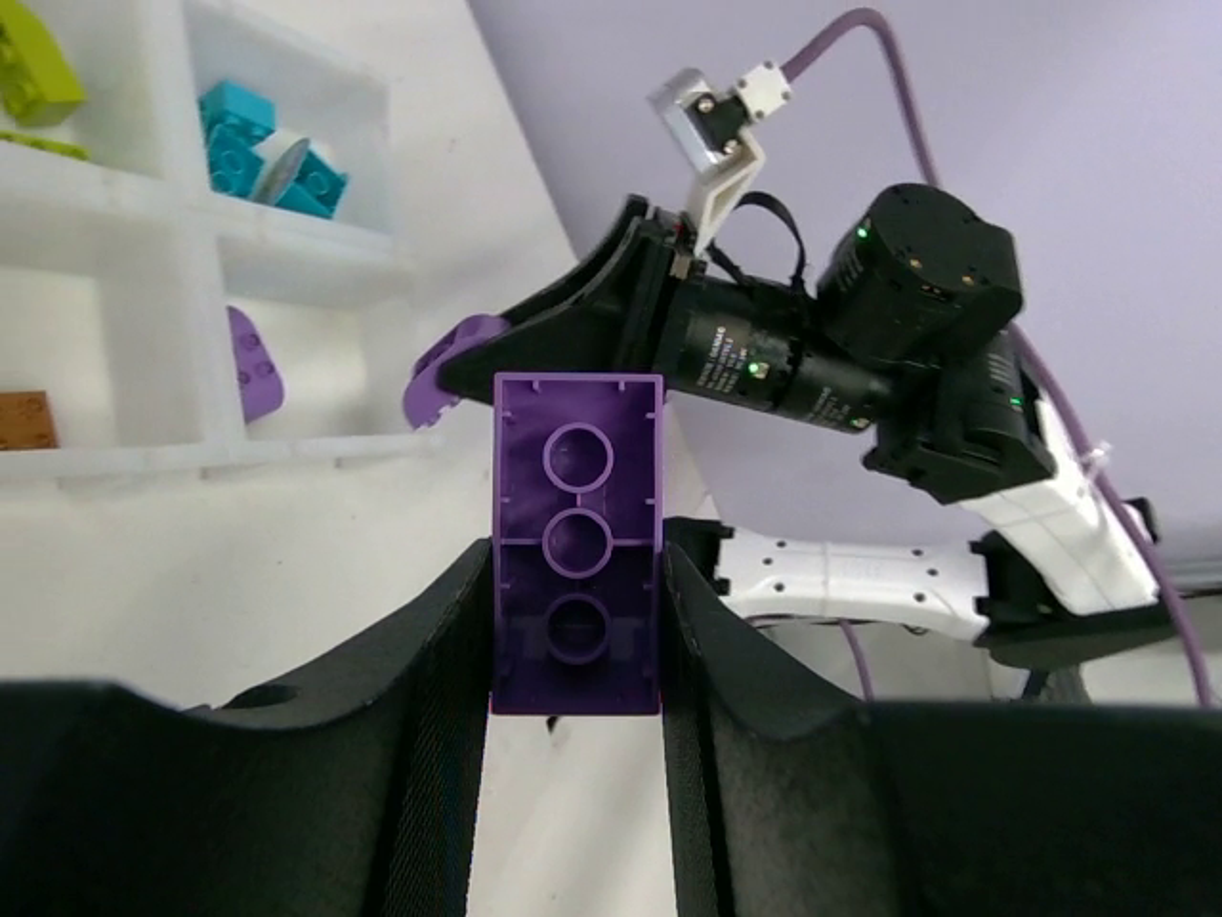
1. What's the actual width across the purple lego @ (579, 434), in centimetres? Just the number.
2.9
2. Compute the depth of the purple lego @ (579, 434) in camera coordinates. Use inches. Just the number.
5.3
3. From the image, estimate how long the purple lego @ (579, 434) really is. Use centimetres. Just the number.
6.0
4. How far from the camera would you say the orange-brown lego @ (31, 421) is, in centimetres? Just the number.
33.1
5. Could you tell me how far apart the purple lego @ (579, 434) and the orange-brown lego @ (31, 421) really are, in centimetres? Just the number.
32.1
